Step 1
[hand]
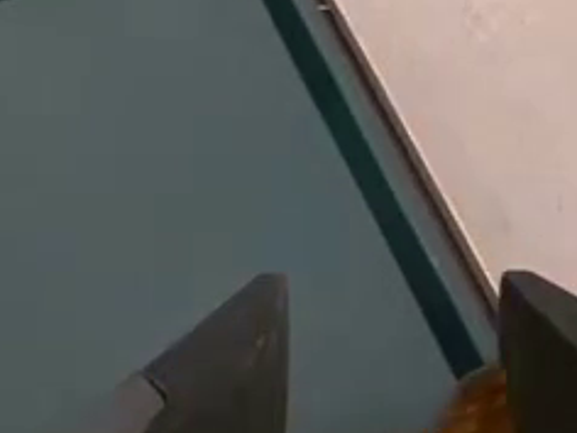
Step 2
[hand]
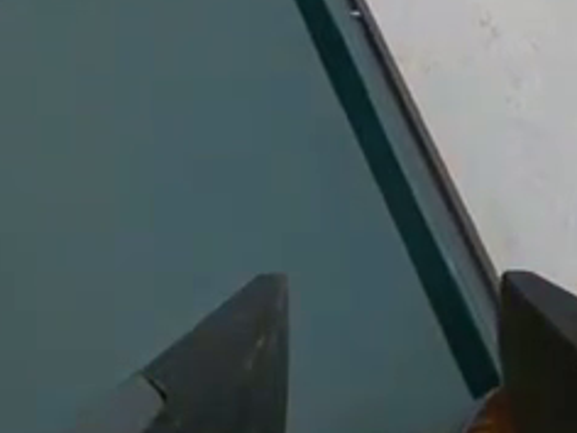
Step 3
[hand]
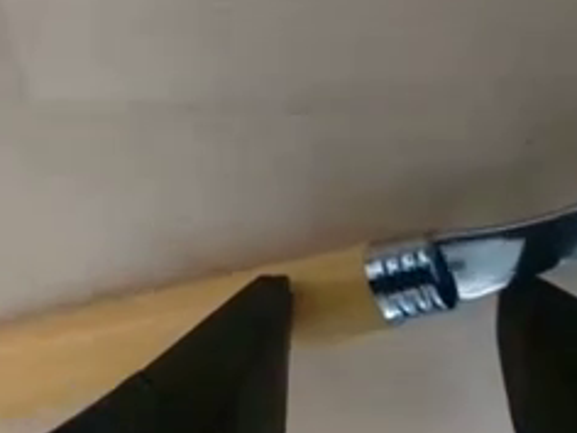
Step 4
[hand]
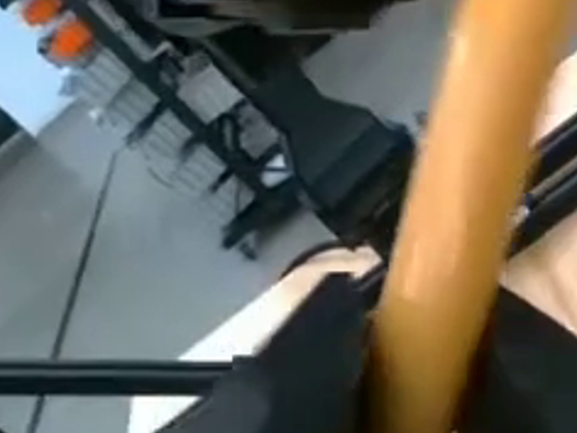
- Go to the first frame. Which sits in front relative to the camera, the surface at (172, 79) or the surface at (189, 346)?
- The surface at (189, 346)
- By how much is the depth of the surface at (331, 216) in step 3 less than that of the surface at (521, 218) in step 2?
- 55.6 inches
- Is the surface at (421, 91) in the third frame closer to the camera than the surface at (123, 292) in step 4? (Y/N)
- Y
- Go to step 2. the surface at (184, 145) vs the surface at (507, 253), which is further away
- The surface at (507, 253)
